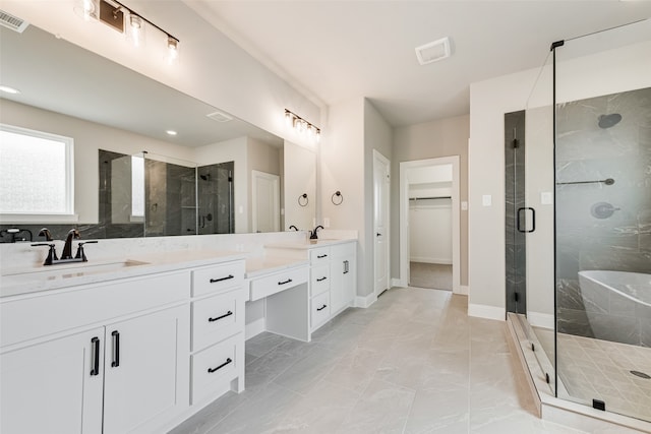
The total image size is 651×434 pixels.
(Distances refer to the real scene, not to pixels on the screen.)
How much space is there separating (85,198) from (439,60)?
3090mm

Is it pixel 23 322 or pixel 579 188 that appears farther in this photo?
pixel 579 188

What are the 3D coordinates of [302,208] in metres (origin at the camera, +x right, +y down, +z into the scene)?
(-0.29, -0.10, 3.17)

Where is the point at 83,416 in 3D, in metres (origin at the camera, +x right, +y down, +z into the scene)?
(-0.94, 0.77, 0.98)

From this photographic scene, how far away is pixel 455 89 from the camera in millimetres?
3096

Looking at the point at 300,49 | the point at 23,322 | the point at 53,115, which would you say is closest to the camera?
the point at 23,322

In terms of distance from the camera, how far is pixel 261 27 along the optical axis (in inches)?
82.7

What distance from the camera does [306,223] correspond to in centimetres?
325

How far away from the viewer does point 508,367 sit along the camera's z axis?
74.5 inches

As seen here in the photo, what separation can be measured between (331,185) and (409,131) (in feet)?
6.13

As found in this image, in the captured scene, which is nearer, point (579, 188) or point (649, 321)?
point (649, 321)

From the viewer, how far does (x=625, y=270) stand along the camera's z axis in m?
2.28

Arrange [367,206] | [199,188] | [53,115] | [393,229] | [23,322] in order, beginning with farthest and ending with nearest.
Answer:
1. [393,229]
2. [367,206]
3. [199,188]
4. [53,115]
5. [23,322]

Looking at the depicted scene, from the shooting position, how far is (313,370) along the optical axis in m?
1.86

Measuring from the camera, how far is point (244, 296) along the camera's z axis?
5.44ft

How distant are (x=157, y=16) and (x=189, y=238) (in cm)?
152

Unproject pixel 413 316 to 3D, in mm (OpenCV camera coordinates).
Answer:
(1013, 1148, 2910)

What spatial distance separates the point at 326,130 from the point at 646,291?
3.55 m

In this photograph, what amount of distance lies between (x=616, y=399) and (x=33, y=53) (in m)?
3.60

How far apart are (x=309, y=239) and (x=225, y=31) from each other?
2.27 meters

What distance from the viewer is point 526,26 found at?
211cm

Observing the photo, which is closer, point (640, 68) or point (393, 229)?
point (640, 68)

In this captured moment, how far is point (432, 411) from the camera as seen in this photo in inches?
57.4
